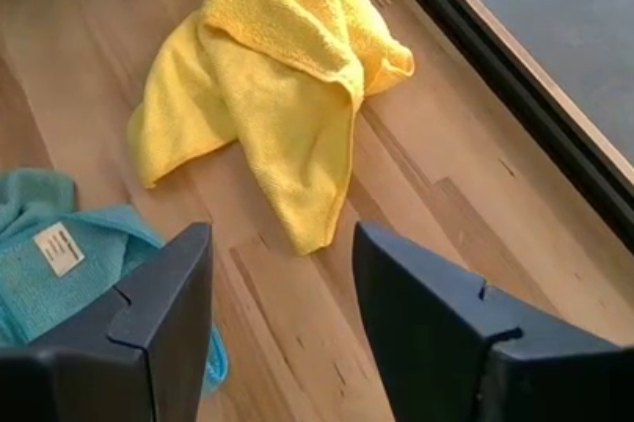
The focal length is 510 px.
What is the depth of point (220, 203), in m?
0.360
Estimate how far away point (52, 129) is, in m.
0.392
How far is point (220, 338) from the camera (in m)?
0.323
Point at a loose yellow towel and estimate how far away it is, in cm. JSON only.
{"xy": [270, 85], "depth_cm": 37.1}
